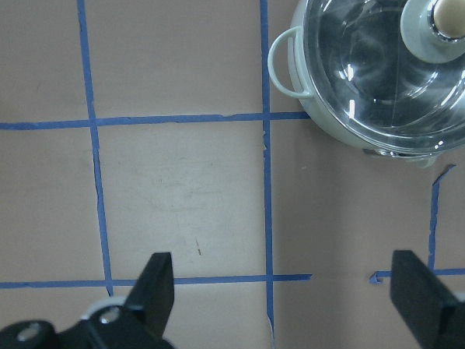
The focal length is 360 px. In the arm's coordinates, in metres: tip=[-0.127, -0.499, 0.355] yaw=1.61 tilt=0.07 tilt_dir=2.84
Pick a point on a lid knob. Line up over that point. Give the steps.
Lid knob: pixel (456, 9)
Where the gripper would land: (263, 165)
Error right in the image ≈ 0.154 m
Error up in the image ≈ 0.147 m
Image right, in the arm's axes = (cos(yaw), sin(yaw)) = (cos(1.61), sin(1.61)) = (-0.039, 0.999)
Image up, in the arm's axes = (-sin(yaw), cos(yaw)) = (-0.999, -0.039)
Move = error right · image right + error up · image up = 0.154 · (-0.039, 0.999) + 0.147 · (-0.999, -0.039) = (-0.153, 0.148) m
Target = tip + move = (-0.127, -0.499) + (-0.153, 0.148) = (-0.280, -0.351) m
Distance to move = √((-0.153)² + 0.148²) = 0.213 m
Lined up before moving (within 0.02 m)? 0.213 ≥ 0.02, so no
